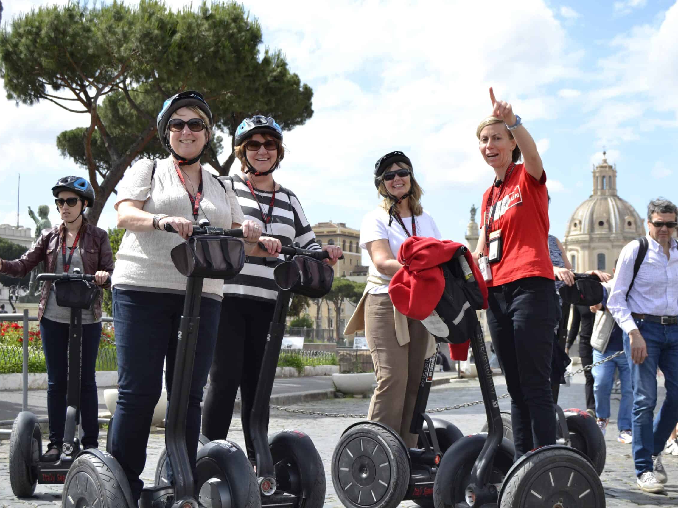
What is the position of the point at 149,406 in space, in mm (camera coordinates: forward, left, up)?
(3030, 707, -571)

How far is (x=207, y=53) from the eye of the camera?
1902 cm

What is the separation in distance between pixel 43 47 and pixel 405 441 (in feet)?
58.4

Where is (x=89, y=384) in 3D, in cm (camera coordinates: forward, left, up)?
(483, 148, -77)

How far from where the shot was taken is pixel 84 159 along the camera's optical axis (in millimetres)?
26337

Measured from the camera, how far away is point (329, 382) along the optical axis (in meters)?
16.6

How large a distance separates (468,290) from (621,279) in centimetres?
227

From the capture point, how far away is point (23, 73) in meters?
19.7

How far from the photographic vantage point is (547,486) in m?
3.04

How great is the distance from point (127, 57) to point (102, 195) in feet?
10.6

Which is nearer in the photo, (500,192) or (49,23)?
(500,192)

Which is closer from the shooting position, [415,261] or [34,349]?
[415,261]

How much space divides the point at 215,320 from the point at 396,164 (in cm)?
177

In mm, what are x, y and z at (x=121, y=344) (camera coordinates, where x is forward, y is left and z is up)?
(3039, 814, -339)

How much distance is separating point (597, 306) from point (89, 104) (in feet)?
50.6

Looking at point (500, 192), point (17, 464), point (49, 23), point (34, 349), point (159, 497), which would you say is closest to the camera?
point (159, 497)

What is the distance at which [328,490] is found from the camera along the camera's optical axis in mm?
4942

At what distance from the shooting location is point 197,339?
302cm

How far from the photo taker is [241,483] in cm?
295

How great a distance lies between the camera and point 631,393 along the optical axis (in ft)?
24.1

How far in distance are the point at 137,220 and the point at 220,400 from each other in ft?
3.59

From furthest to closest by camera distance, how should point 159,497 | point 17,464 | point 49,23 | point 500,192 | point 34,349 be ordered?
point 49,23, point 34,349, point 17,464, point 500,192, point 159,497

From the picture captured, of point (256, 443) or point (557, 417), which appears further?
point (557, 417)
